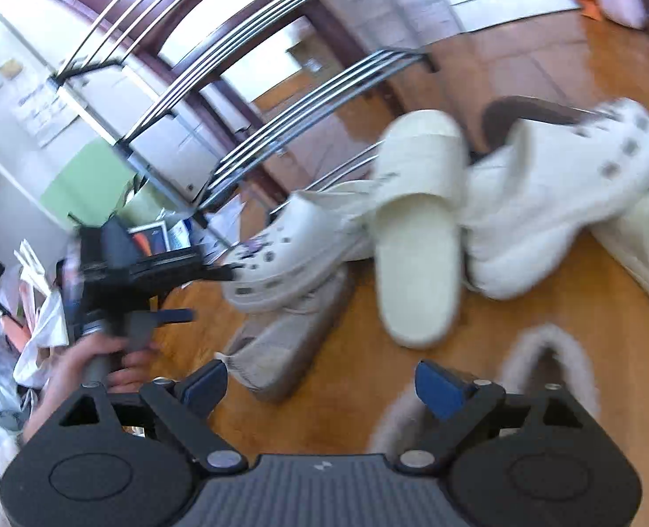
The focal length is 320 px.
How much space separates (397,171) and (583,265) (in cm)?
22.8

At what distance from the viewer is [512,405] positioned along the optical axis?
0.242 ft

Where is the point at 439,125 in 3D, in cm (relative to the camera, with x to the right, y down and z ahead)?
(11.5, -14.1, 29.9)

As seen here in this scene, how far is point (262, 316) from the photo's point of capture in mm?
452

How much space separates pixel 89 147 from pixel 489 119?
1.382 meters

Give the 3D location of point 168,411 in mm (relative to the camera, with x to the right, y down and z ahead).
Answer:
(-39, 37, 70)

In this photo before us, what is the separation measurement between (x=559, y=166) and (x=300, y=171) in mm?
798

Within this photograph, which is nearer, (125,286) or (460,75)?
(125,286)

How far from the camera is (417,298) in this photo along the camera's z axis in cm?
33.3

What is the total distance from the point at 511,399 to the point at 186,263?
1.056 feet

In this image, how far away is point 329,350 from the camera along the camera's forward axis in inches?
17.56

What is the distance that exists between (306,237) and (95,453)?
369 millimetres

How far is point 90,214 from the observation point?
103.1cm

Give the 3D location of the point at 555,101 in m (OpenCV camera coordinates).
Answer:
(0.479, -0.349, 0.500)

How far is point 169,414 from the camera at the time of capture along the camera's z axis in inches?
2.70

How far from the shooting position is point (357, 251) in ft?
1.491

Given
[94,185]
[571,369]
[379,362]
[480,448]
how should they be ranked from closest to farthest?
[480,448], [571,369], [379,362], [94,185]

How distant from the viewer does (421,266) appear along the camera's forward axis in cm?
32.7

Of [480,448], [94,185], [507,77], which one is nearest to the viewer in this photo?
[480,448]

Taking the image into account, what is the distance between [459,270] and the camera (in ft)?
1.036

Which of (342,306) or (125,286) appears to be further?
(342,306)

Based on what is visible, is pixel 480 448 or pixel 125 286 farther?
pixel 125 286

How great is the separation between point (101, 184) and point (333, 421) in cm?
125.0
